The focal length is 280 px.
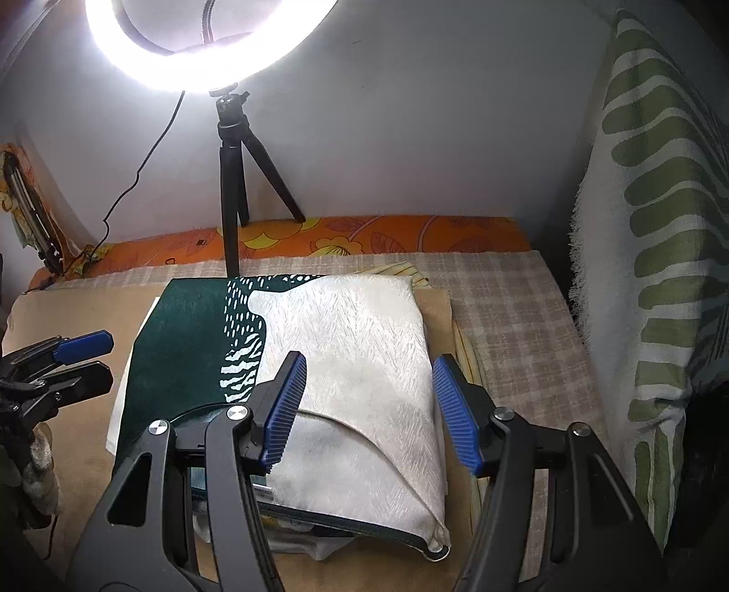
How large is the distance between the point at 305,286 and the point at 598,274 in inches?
16.99

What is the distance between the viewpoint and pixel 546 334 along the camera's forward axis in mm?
281

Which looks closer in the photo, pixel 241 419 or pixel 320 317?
pixel 241 419

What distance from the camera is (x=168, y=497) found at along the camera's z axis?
41mm

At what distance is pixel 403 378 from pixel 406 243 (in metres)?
0.227

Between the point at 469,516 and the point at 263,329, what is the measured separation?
22.2cm

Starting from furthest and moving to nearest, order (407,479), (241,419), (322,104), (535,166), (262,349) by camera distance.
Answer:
(535,166) > (322,104) > (262,349) > (407,479) > (241,419)

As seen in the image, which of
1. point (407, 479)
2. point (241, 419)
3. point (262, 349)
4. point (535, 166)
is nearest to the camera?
point (241, 419)

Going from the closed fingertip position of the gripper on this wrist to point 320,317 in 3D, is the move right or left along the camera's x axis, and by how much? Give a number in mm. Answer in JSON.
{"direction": "left", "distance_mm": 33}

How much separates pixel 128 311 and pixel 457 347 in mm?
412

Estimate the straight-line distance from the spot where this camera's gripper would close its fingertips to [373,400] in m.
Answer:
0.042

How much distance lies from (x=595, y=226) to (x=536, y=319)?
0.734 feet

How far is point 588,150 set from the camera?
12.74 inches

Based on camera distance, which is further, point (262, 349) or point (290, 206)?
point (290, 206)

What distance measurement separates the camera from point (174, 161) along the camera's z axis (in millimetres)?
279

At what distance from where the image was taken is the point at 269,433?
7.1 cm

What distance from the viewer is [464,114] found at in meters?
0.286

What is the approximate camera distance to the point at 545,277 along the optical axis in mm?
334

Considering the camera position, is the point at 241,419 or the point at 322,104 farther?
the point at 322,104

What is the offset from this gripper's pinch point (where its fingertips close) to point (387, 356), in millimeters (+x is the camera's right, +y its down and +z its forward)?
(12, 3, 49)

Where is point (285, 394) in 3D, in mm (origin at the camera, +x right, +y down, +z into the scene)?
(-28, 34, 91)

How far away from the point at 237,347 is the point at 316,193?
24.8cm

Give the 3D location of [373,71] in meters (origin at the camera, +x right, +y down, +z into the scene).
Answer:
(0.008, -0.246, 0.237)

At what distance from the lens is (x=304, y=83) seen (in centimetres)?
23.8

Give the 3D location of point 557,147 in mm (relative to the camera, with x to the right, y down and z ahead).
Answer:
(313, -243, 334)

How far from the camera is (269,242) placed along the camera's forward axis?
0.348 meters

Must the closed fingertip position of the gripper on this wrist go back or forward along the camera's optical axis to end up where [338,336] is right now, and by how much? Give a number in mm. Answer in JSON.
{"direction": "forward", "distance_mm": 60}
